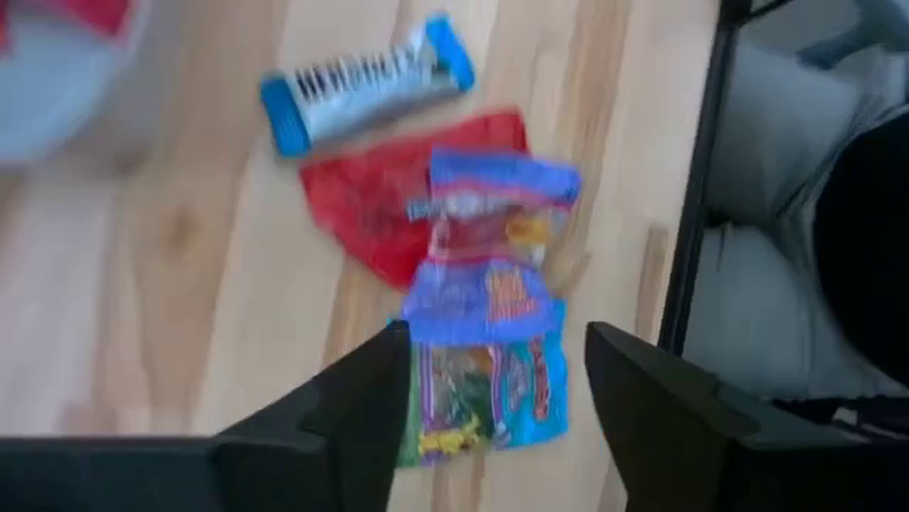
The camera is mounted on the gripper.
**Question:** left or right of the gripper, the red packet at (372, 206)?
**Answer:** Should be left.

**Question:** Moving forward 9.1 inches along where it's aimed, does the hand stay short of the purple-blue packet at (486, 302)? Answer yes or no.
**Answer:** No.

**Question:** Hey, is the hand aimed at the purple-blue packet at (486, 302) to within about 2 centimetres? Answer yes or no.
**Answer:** No.

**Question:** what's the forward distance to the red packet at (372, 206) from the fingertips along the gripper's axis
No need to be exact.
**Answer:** It's 4 inches.

